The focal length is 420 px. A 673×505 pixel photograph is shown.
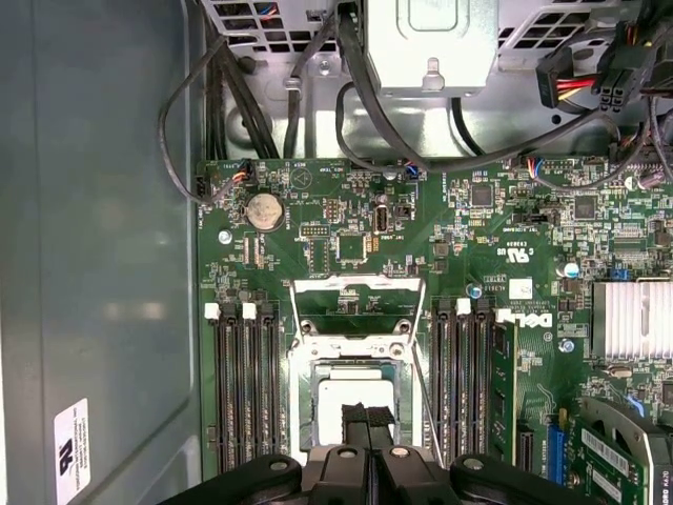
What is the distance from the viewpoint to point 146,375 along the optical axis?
7.24 inches

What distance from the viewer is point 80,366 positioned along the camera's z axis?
0.138m

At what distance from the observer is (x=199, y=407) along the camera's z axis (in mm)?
244

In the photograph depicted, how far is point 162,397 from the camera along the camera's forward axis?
0.199m

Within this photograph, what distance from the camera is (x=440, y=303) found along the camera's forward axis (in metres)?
0.219

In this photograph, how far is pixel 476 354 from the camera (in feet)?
0.768

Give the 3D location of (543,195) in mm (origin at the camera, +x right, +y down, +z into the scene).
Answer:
(117, -36, 234)

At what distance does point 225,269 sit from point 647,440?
0.709ft

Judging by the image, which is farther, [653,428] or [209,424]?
[209,424]

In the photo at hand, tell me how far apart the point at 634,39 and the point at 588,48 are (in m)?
0.101

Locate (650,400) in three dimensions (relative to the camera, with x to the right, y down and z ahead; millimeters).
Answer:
(180, 82, 236)

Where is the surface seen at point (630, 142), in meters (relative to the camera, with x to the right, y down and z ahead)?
(0.162, -0.064, 0.227)

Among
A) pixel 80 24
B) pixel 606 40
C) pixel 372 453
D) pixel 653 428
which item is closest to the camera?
pixel 372 453

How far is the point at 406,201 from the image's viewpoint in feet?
0.775

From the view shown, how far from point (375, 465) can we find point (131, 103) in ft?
0.549

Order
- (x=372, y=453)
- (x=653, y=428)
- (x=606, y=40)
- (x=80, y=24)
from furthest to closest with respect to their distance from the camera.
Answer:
(x=606, y=40) → (x=653, y=428) → (x=80, y=24) → (x=372, y=453)

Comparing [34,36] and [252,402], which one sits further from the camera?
[252,402]

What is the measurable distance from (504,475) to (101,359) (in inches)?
5.37

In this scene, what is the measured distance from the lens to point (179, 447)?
218 millimetres

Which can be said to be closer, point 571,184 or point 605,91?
point 605,91

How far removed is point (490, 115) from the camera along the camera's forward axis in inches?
9.68

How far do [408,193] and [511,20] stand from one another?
99 mm

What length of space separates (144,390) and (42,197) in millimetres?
97
